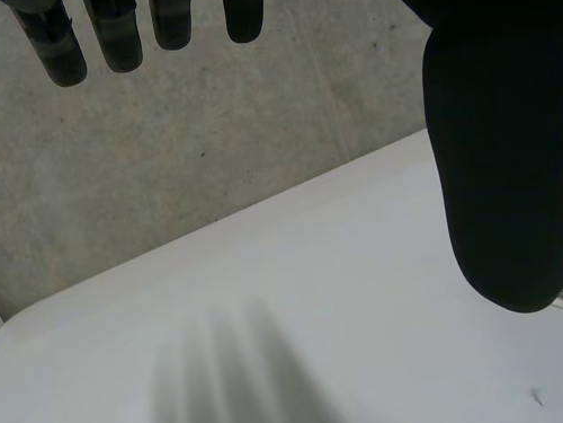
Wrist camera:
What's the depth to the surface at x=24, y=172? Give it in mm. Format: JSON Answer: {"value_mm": 590}
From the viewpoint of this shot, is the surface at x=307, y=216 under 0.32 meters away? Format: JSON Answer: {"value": false}
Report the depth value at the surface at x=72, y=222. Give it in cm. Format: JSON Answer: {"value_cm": 61.9}
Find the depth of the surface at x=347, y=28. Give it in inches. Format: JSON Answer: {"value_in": 26.2}
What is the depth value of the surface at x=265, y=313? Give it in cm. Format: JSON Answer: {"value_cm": 34.6}
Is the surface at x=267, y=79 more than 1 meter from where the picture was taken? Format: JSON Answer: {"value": false}
